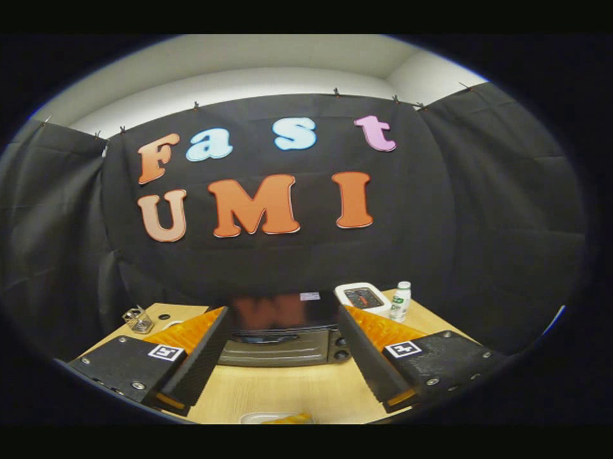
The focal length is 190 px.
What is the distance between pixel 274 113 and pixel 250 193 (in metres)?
0.441

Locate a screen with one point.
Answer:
(362, 297)

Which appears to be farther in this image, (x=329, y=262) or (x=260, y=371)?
(x=329, y=262)

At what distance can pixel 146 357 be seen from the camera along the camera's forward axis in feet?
0.120

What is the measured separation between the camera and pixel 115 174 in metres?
0.614

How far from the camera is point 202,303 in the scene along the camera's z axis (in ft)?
2.415

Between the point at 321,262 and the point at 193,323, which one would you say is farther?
the point at 321,262

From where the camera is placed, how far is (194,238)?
0.726 meters

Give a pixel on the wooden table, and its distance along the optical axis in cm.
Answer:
(285, 389), 24.6 cm

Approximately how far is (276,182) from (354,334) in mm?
699

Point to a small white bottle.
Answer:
[400, 301]

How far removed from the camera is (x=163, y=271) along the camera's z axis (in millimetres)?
721

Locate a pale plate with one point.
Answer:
(255, 418)

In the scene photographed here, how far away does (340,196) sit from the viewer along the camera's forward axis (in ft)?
2.446

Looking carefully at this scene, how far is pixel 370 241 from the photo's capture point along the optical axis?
2.524 feet

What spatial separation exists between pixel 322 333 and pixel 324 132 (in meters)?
0.777

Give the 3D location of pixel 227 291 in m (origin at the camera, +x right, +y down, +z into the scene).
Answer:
(-0.356, 0.284, 0.742)

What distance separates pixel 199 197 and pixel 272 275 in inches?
19.25

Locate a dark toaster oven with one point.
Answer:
[283,331]

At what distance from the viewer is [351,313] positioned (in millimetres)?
123

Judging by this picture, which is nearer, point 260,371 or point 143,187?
point 260,371

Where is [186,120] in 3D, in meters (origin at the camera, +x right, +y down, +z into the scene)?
(-0.574, -0.665, 0.670)
